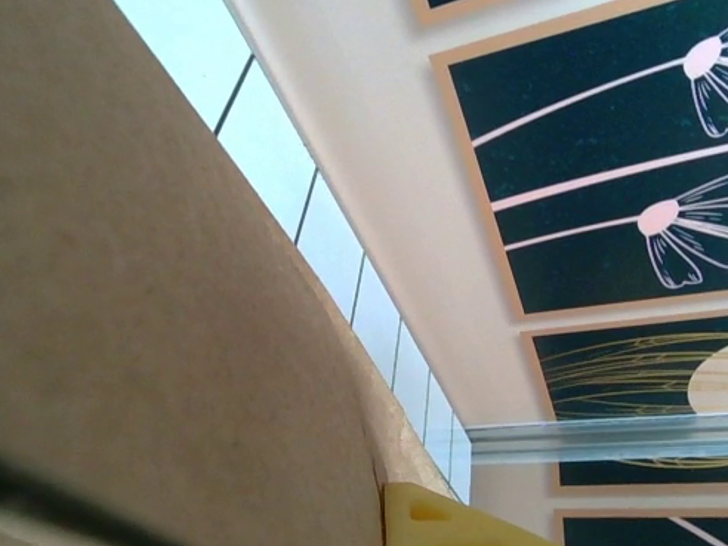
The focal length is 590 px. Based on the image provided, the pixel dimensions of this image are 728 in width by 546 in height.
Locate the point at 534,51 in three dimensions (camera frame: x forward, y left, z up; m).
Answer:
(0.412, -0.119, 0.154)

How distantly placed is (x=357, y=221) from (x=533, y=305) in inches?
8.52

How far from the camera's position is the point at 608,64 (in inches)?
16.23

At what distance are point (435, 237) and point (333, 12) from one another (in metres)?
0.229

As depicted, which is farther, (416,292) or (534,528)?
(534,528)

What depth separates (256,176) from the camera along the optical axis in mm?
375

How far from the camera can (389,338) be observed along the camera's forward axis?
0.554 meters

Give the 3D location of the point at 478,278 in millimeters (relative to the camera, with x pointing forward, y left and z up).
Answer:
(600, -117, -6)

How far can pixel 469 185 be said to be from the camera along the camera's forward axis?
20.00 inches

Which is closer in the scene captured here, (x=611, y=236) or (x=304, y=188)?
(x=304, y=188)

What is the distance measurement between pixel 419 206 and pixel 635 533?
51.5cm

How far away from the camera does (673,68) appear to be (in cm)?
40.8

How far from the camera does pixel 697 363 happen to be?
0.661 meters

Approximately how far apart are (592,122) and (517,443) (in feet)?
1.714

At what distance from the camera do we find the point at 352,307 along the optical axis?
486 mm

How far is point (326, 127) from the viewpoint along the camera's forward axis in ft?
1.564
